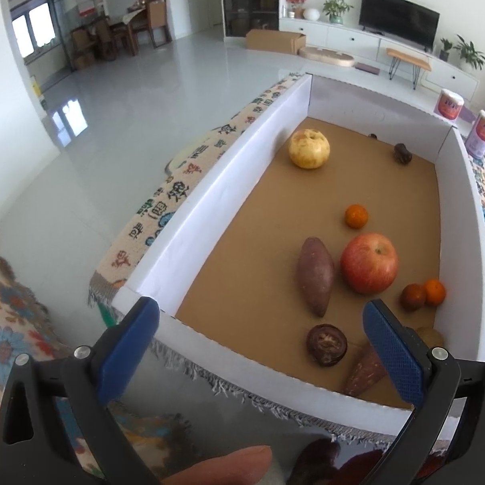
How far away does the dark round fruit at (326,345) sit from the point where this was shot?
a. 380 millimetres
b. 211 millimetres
b. 211 millimetres
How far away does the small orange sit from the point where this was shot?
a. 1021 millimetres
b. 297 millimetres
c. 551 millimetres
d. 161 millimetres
b. 297 millimetres
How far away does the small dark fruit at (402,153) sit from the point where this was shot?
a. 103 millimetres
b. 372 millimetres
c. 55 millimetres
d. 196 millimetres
b. 372 millimetres
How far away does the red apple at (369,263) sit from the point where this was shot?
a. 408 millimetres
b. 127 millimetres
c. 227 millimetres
c. 227 millimetres
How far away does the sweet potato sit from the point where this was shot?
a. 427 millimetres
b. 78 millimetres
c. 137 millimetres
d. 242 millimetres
d. 242 millimetres
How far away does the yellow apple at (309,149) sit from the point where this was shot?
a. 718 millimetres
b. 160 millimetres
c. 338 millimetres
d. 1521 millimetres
c. 338 millimetres
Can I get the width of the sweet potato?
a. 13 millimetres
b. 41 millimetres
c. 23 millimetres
b. 41 millimetres
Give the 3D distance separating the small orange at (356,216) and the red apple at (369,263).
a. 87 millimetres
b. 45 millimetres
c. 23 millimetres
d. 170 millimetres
a. 87 millimetres
